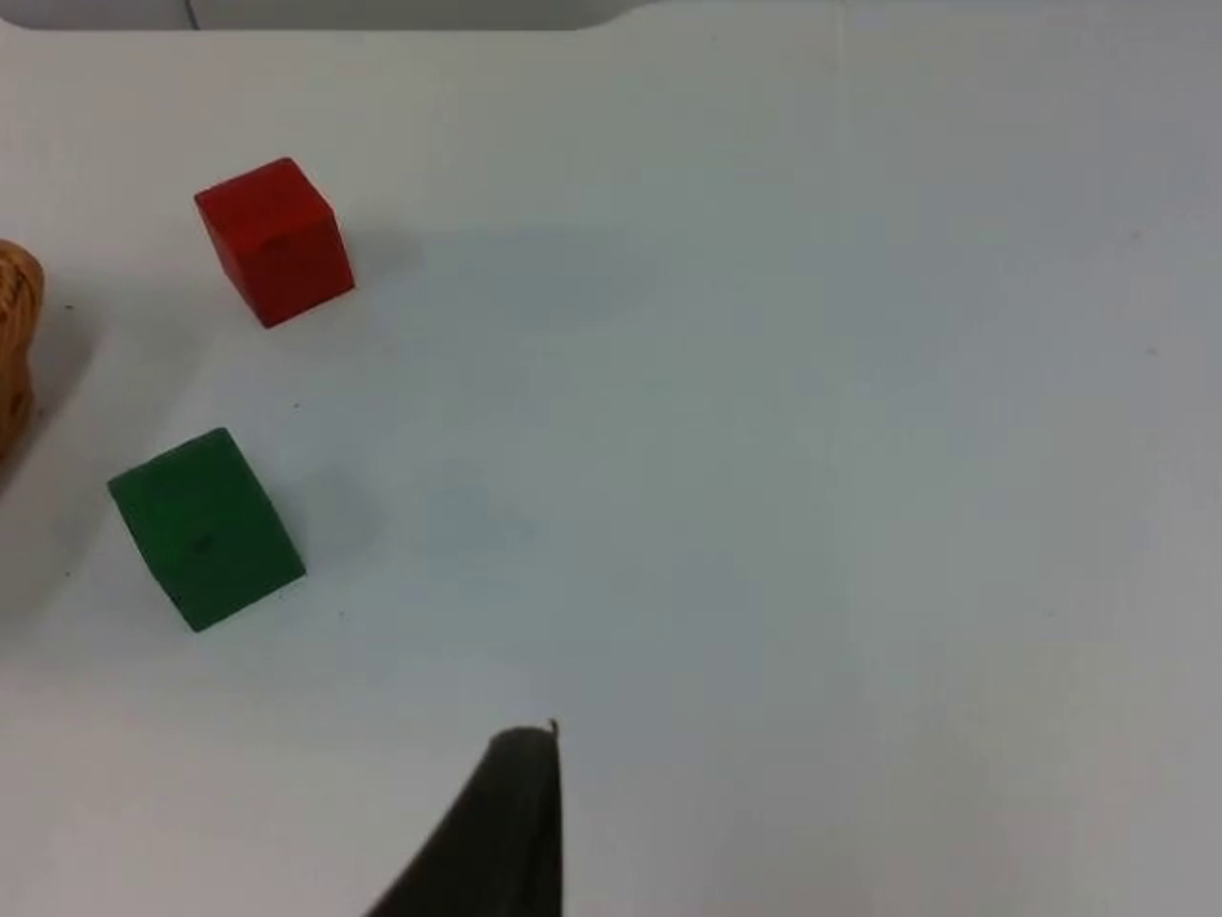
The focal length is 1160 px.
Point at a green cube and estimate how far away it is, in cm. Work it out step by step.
Location: (203, 530)
Edge pixels: (166, 454), (247, 606)
Size in pixels = sqrt((247 - 166)^2 + (606 - 454)^2) = 172 px
Physical size ≈ 6.7 cm
Depth = focal length * physical size / size in pixels = 1160 * 6.7 / 172 = 45.2 cm
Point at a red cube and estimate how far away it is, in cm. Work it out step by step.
Location: (277, 237)
Edge pixels: (248, 172), (308, 308)
Size in pixels = sqrt((308 - 248)^2 + (308 - 172)^2) = 149 px
Physical size ≈ 6.7 cm
Depth = focal length * physical size / size in pixels = 1160 * 6.7 / 149 = 52.2 cm
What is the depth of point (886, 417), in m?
0.514
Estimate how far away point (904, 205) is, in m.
0.592
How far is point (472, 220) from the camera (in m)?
0.599
